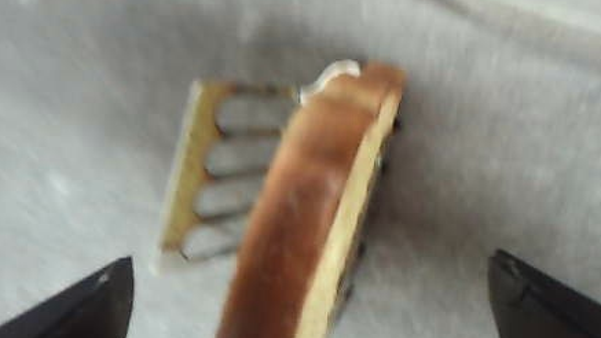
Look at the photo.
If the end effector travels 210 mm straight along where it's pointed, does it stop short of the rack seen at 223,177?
no
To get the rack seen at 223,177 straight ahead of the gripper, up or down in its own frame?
down
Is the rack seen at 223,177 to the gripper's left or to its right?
left
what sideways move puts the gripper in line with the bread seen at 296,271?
left 4 mm
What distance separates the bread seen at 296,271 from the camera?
about 136 mm
